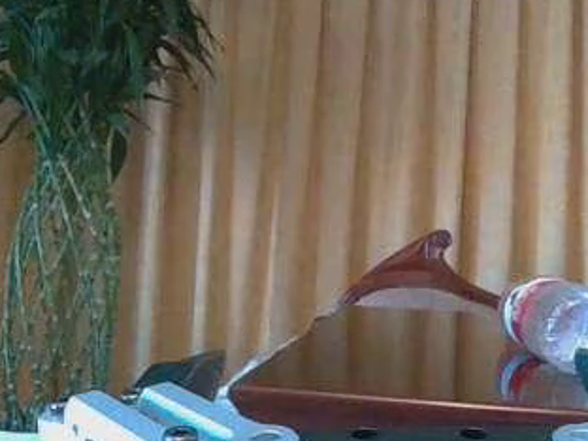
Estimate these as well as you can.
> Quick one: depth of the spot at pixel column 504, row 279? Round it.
Roughly 246 centimeters.
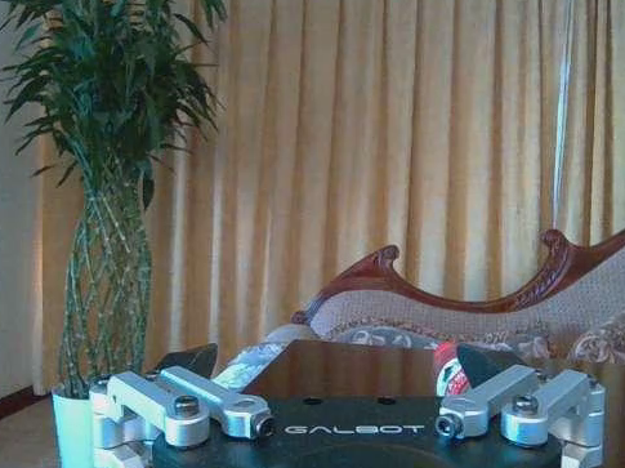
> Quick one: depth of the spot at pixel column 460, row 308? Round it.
Roughly 176 centimeters.
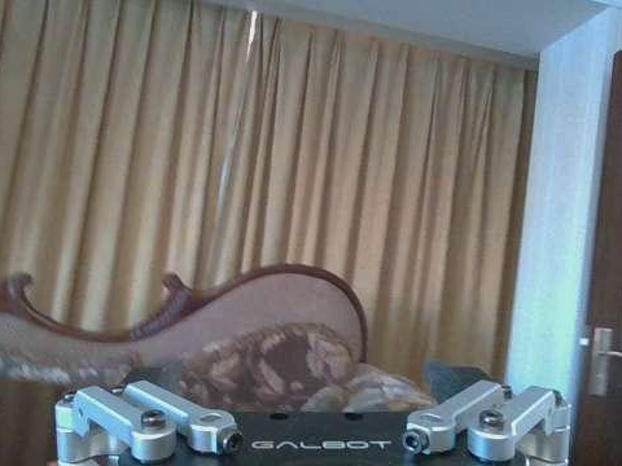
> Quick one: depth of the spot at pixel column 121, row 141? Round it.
Roughly 243 centimeters.
